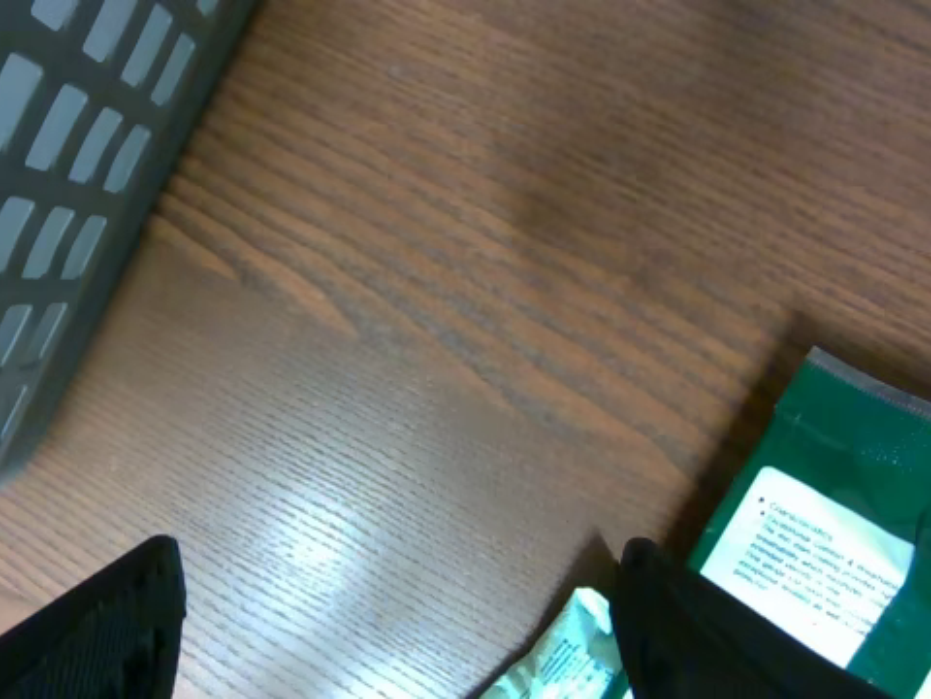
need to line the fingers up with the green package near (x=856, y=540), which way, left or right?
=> right
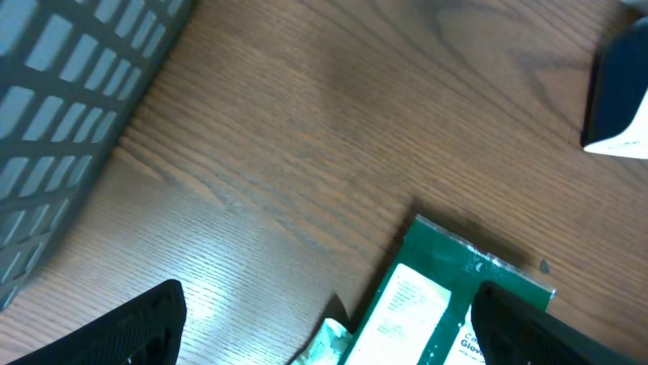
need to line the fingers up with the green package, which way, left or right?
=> right
